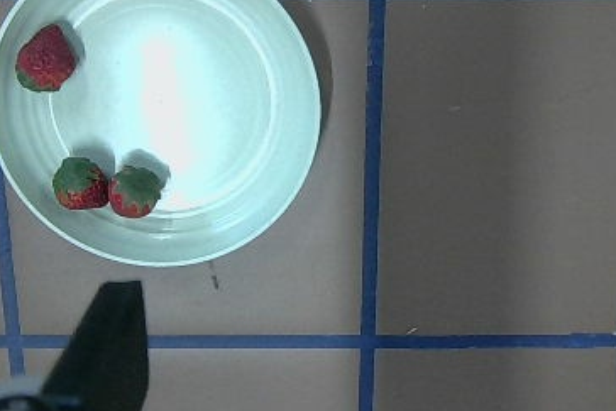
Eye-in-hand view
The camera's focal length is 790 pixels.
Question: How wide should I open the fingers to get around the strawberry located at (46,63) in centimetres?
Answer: 3.5 centimeters

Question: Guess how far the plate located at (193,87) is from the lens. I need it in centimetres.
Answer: 48.1 centimeters

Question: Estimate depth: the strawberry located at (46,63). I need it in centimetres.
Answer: 44.8 centimeters

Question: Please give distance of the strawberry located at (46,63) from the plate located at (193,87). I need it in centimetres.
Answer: 8.5 centimeters

